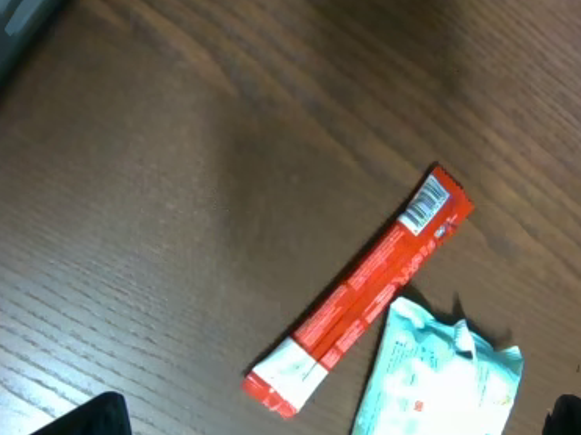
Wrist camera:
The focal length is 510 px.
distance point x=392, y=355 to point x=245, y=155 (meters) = 0.126
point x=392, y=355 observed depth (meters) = 0.253
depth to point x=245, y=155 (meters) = 0.263
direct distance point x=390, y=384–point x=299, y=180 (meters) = 0.114
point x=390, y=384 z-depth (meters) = 0.250
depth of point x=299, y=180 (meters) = 0.267
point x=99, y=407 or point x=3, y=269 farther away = point x=3, y=269
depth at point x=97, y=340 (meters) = 0.247
